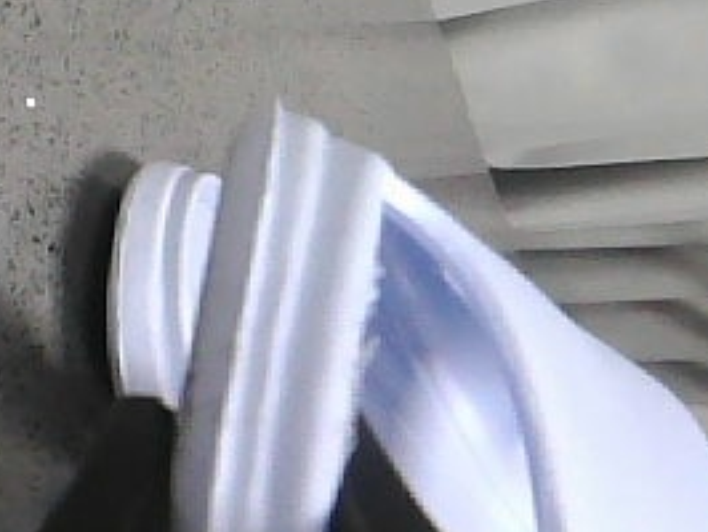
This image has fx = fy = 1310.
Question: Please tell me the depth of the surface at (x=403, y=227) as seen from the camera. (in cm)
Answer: 14.6 cm

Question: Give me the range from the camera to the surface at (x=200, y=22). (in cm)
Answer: 43.2 cm

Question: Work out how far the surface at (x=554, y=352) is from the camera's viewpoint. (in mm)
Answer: 140 mm

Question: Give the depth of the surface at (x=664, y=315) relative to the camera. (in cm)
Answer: 121.8 cm

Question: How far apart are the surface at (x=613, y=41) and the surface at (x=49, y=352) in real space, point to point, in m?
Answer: 0.602 m

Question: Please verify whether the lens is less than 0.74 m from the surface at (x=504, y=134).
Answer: no

